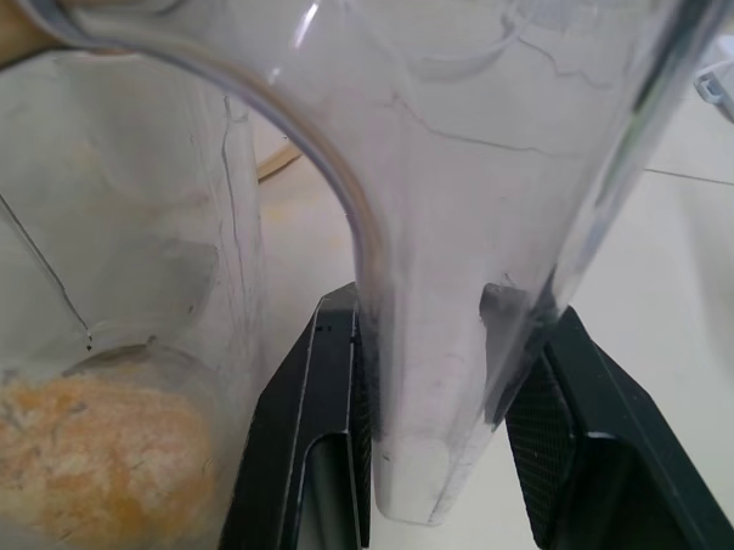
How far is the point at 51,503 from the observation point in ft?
0.317

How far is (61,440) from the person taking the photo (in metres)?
0.105

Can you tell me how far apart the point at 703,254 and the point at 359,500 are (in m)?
0.271

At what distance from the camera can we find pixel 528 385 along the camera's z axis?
2.82 inches

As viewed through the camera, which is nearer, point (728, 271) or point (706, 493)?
point (706, 493)

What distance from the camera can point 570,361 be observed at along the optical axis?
68mm

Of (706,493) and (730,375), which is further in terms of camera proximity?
(730,375)

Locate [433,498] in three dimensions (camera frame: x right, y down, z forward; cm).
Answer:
(1.3, 4.5, 9.7)

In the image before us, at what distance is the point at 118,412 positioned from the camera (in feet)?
0.369

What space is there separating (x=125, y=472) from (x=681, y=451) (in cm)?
10.4

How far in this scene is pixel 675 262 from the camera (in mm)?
255

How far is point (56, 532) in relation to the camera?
3.75 inches

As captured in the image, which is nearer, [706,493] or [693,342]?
[706,493]

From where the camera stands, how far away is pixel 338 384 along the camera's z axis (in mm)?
64

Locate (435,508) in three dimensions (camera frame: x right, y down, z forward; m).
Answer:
(0.015, 0.050, 0.102)

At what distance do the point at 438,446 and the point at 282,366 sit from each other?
3.0 centimetres

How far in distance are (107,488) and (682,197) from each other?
0.323 m

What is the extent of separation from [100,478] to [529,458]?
3.47 inches

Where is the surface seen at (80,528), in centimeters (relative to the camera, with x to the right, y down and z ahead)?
(-5.9, 5.2, 9.6)

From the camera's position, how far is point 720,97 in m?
0.346
